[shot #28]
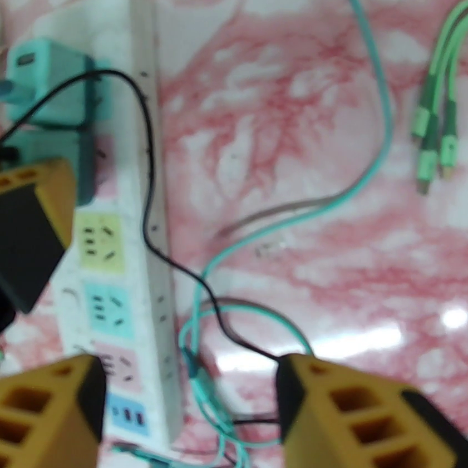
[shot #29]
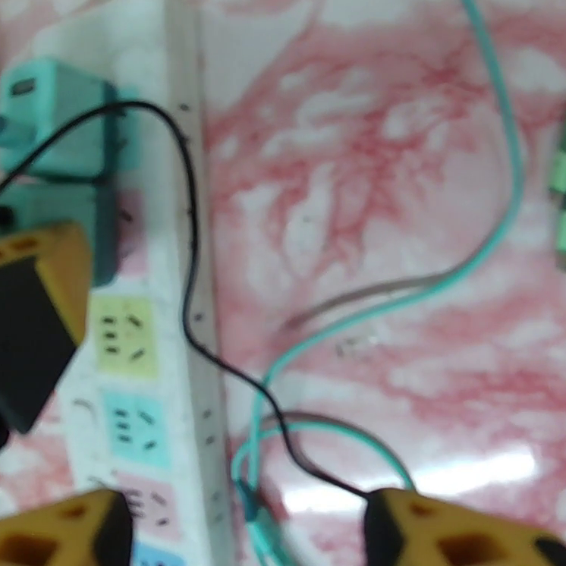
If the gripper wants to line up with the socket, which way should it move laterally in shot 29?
Left
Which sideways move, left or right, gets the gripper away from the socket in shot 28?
Right
